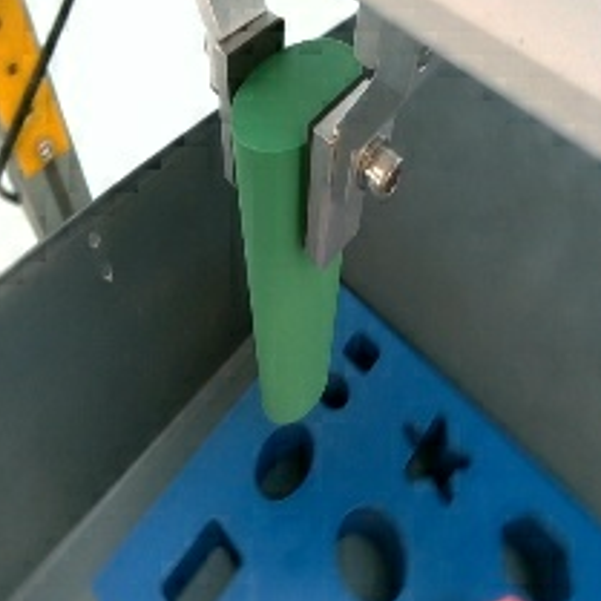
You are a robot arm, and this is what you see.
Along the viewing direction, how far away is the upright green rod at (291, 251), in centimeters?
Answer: Depth: 14.7 cm.
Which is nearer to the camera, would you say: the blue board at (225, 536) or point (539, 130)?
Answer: The closer one is the blue board at (225, 536).
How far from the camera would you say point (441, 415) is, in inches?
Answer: It's about 12.4 in away.
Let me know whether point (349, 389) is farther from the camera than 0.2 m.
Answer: Yes.
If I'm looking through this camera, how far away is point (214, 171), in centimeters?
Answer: About 30.6 cm.
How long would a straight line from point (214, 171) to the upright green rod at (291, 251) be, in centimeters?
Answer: The distance is about 17.8 cm.
